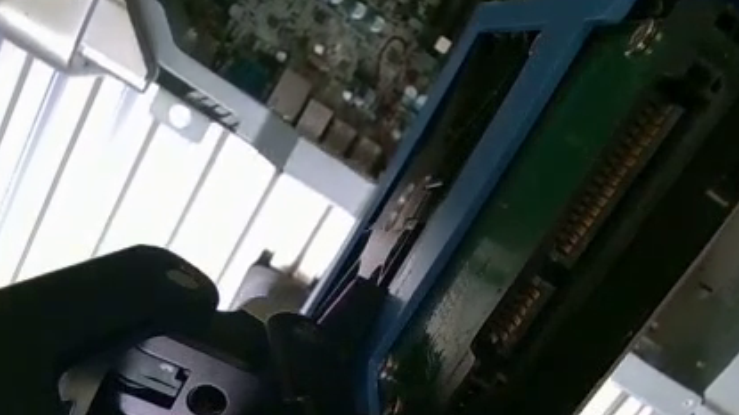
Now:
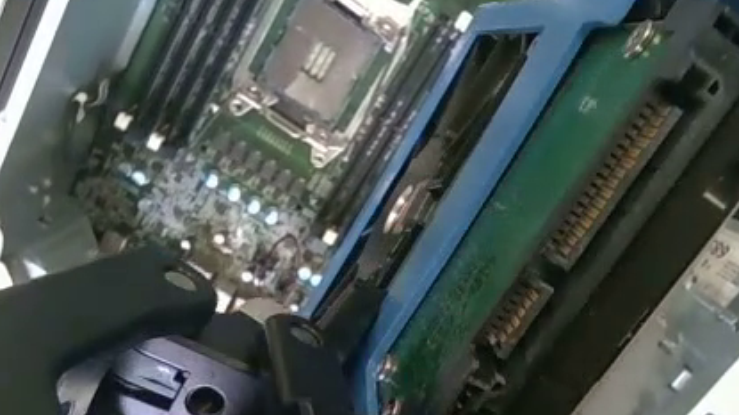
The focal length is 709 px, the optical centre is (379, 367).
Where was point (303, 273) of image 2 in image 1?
[408, 93]
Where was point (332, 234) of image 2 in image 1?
[445, 41]
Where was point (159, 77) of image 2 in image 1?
out of view
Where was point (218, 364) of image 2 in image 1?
moved
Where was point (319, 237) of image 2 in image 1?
[428, 49]
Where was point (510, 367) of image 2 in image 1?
moved
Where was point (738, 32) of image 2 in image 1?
moved
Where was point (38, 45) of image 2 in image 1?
out of view
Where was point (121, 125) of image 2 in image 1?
out of view
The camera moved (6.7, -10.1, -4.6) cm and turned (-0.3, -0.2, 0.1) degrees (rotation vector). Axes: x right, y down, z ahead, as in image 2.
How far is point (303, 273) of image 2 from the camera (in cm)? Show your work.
Match in image 1: (408, 93)
Lens distortion: small
Without the rotation = (408, 93) rotated by (0.3, 0.2, -0.1) degrees = (410, 89)
Parallax in y = 89 − 273 = -184 px
Pixels from centre = 89 − 367 = -278 px
Depth = (focal length × move down − pixels from centre × move ahead) ÷ parallax = (709 × (-10.1) − (-278) × (-4.6)) ÷ (-184) = (-7160.9 − 1278.8) ÷ (-184) = -8439.7 ÷ (-184) = 45.9 cm
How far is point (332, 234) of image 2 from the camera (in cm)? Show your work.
Match in image 1: (445, 41)
Lens distortion: small
Without the rotation = (445, 41) rotated by (0.3, 0.2, -0.1) degrees = (447, 36)
Parallax in y = 36 − 234 = -198 px
Pixels from centre = 36 − 367 = -331 px
Depth = (focal length × move down − pixels from centre × move ahead) ÷ parallax = (709 × (-10.1) − (-331) × (-4.6)) ÷ (-198) = (-7160.9 − 1522.6) ÷ (-198) = -8683.5 ÷ (-198) = 43.9 cm
